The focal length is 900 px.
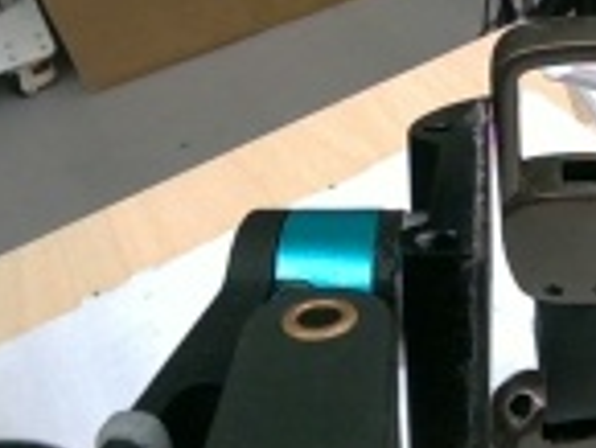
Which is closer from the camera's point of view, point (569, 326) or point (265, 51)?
point (569, 326)

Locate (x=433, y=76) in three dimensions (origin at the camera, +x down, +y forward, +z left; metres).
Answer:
(-0.098, 0.583, -0.090)

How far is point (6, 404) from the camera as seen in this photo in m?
0.431

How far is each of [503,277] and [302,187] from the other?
0.545 feet

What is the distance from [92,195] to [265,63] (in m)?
0.460

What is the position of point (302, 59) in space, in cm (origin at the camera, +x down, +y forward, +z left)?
(-34.7, 190.4, -1.3)

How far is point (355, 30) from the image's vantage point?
1.945 metres

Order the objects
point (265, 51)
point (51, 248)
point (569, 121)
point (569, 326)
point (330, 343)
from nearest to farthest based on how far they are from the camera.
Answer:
1. point (330, 343)
2. point (569, 326)
3. point (569, 121)
4. point (51, 248)
5. point (265, 51)

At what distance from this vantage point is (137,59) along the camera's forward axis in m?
1.957

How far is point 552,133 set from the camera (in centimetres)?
47.8

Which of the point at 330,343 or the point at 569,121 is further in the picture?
the point at 569,121

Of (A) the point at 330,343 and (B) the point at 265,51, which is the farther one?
(B) the point at 265,51

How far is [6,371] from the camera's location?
0.447m

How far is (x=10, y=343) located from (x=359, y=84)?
1396 millimetres

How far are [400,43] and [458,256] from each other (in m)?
1.848

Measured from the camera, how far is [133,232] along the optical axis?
0.531 meters

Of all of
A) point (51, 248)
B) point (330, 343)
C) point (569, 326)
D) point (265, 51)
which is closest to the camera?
point (330, 343)

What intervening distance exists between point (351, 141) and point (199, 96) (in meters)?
1.367

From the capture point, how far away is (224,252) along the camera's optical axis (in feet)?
1.543

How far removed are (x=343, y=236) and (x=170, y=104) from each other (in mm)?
1826

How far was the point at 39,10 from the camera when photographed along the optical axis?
2086 mm

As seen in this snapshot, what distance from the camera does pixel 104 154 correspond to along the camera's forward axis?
1801mm

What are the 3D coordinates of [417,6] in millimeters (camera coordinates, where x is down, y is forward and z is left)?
(-489, 1973, -266)
